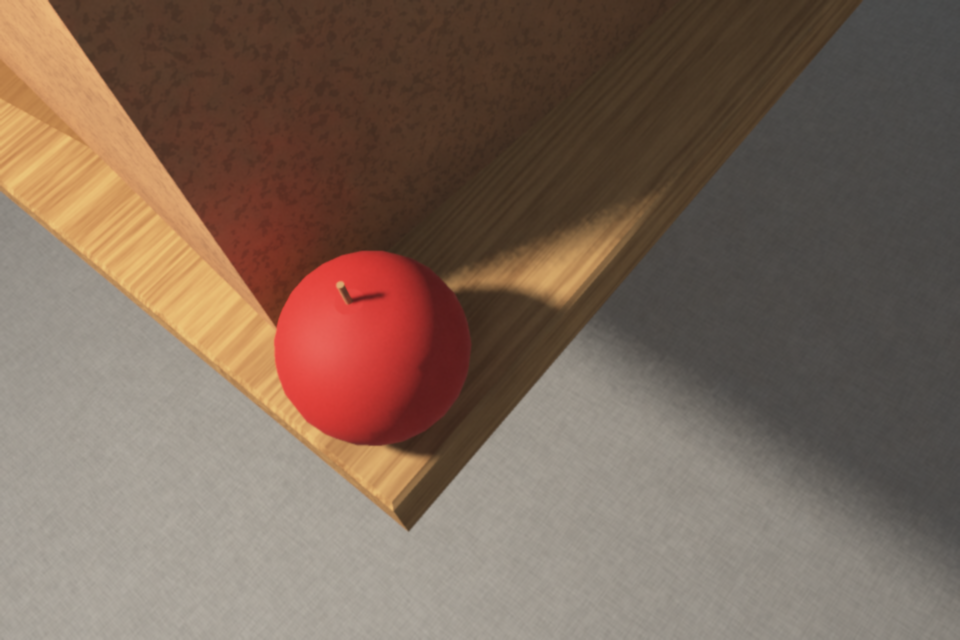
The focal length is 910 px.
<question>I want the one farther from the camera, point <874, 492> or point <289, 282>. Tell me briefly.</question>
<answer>Looks like point <874, 492>.</answer>
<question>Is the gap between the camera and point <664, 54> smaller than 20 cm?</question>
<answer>No.</answer>
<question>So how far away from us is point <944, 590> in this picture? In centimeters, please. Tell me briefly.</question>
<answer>Somewhere near 88.7 cm.</answer>
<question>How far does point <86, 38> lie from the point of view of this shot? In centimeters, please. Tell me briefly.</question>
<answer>23.1 cm.</answer>
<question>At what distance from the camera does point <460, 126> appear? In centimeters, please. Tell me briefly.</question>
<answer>Somewhere near 36.3 cm.</answer>
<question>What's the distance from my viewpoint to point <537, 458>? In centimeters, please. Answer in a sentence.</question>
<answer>The depth is 102.0 cm.</answer>
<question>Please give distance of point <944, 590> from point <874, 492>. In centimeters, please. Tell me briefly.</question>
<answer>Looks like 11.2 cm.</answer>
